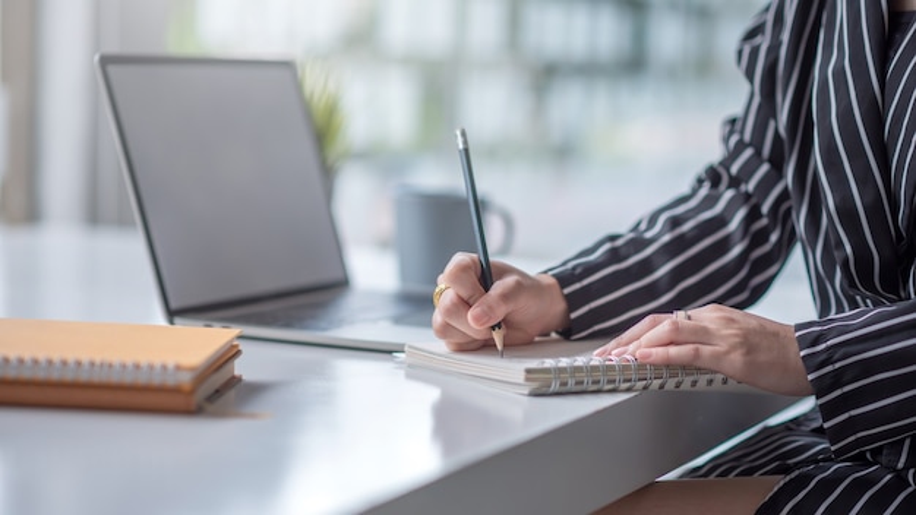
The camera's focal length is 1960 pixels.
Input: Distance from the spiral notebook at (x=562, y=369) to the laptop at (x=242, y=204)? Report lengths in meters.
Output: roughly 0.51 metres
Input: Distance from the pencil at (x=479, y=228) to the gray mug at (x=441, y=231)? Report lengths in meters.
Output: roughly 0.39 metres
Input: Distance from pixel (x=294, y=202) to the laptop keyboard at (x=346, y=310)? Report lengths in meters.
Output: roughly 0.19 metres
Input: Distance from pixel (x=751, y=325) to pixel (x=675, y=274)? Report lengths in meters.
Output: roughly 0.21 metres
Input: In terms of distance from the camera, by what margin does the gray mug at (x=441, y=231) exceed the pencil at (x=479, y=228)? Report lengths in meters.
Output: Roughly 0.39 metres farther from the camera.
Input: Who is nearer to the camera, pixel (x=751, y=325) or pixel (x=795, y=53)?
Output: Looks like pixel (x=751, y=325).
Input: does the laptop sit further than 4 metres away from the lens
Output: no
